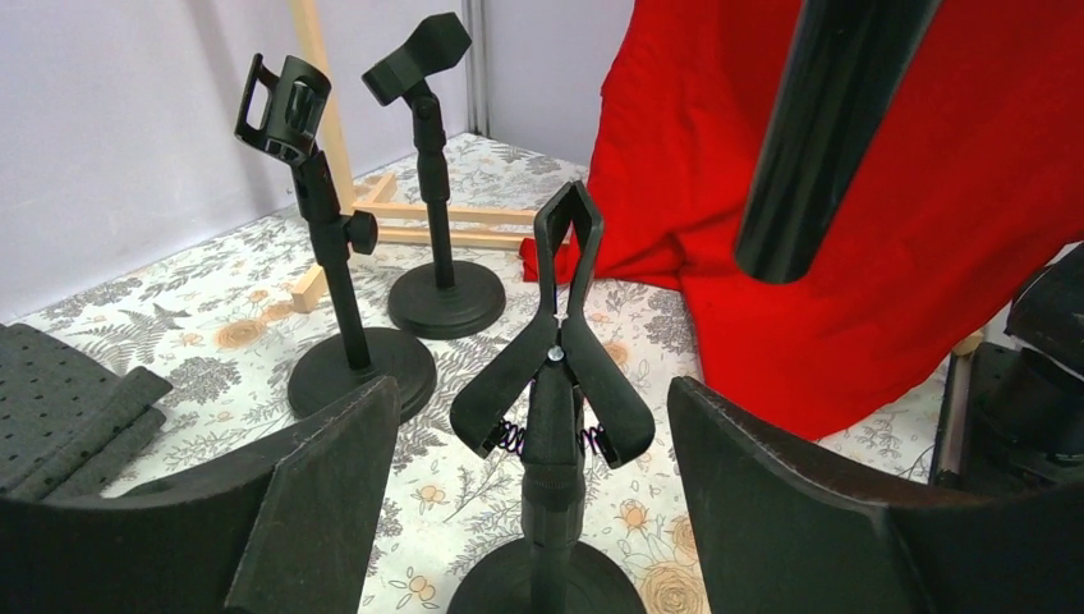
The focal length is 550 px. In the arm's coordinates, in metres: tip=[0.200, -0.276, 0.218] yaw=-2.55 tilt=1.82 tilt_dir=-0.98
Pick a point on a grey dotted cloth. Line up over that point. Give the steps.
Grey dotted cloth: at (81, 421)
Spot straight below the gripper: (536, 382)
Gap right in the picture ≈ -0.303 m
Gap up in the picture ≈ 0.139 m (measured in the arm's xy plane; from this camera angle, the point appears below the landing spot)
Picture right, in the arm's axes = (cos(yaw), sin(yaw)) = (cos(-2.55), sin(-2.55)) = (-0.830, -0.558)
Picture up, in the arm's axes = (-sin(yaw), cos(yaw)) = (0.558, -0.830)
Move = gap right · picture right + gap up · picture up = -0.303 · (-0.830, -0.558) + 0.139 · (0.558, -0.830) = (0.329, 0.054) m
New position = tip + move = (0.200, -0.276) + (0.329, 0.054) = (0.529, -0.222) m
Length of the move = √(0.329² + 0.054²) = 0.333 m
Lined up before the move (within 0.02 m)? 0.333 ≥ 0.02, so no
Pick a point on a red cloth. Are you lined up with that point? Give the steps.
Red cloth: at (961, 211)
Spot straight below the gripper: (536, 382)
Gap right in the picture ≈ 0.312 m
Gap up in the picture ≈ 0.259 m
Picture right, in the arm's axes = (cos(yaw), sin(yaw)) = (cos(-2.55), sin(-2.55)) = (-0.830, -0.558)
Picture up, in the arm's axes = (-sin(yaw), cos(yaw)) = (0.558, -0.830)
Move = gap right · picture right + gap up · picture up = 0.312 · (-0.830, -0.558) + 0.259 · (0.558, -0.830) = (-0.114, -0.389) m
New position = tip + move = (0.200, -0.276) + (-0.114, -0.389) = (0.086, -0.665) m
Length of the move = √((-0.114)² + (-0.389)²) = 0.405 m
Lined up (within 0.02 m)? 0.405 ≥ 0.02, so no
